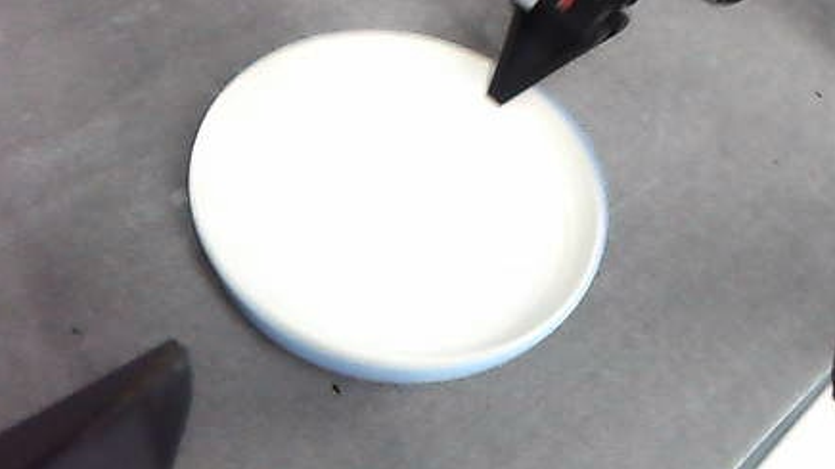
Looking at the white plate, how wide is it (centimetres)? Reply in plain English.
The true width of the white plate is 22.0cm.
